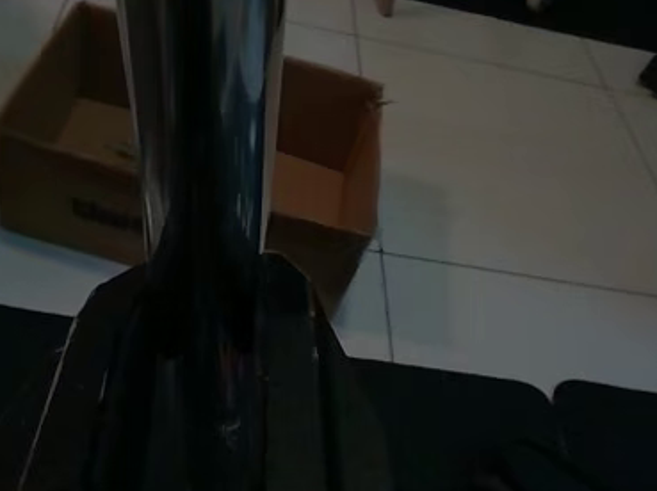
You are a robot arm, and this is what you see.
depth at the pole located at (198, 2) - 0.069 metres.
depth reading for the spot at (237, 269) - 0.090 metres.
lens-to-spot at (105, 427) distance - 0.070 metres.
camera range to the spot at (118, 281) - 0.096 metres.
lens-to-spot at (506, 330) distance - 0.950 metres.
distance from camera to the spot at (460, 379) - 0.874 metres.
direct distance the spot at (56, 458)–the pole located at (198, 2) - 0.046 metres.
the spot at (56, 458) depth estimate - 0.067 metres.
